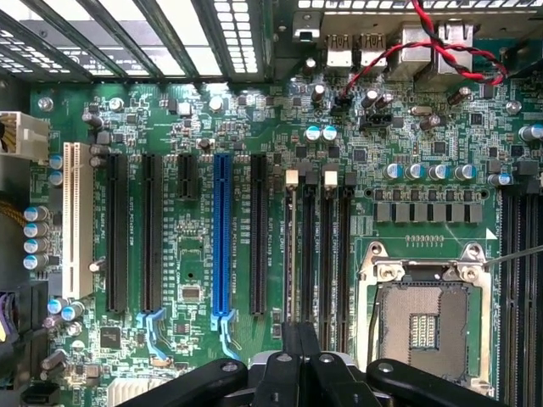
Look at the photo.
Query: Estimate the real-world distance between the ram at pixel (x=292, y=245) and the point at (x=334, y=333).
Result: 0.057 metres
Query: how far away is the ram at pixel (x=292, y=245) from the camera in this shot
Result: 0.187 metres
Query: Give me the range from the camera to the point at (x=418, y=211).
Result: 0.186 metres
Query: For the point at (x=334, y=333) and the point at (x=215, y=30), which is farther from the camera?
Result: the point at (x=334, y=333)
Query: In this photo, does the point at (x=119, y=341) lie less than 0.093 metres from the point the shot was taken from? (Y/N)
Result: N
Query: Camera distance of the point at (x=502, y=298)?
Result: 0.191 metres
Query: Need depth of the point at (x=505, y=192) from the camera.
Result: 0.188 metres
Query: Kindly provide the distance between the point at (x=418, y=211) and the point at (x=385, y=158).
Result: 0.035 metres
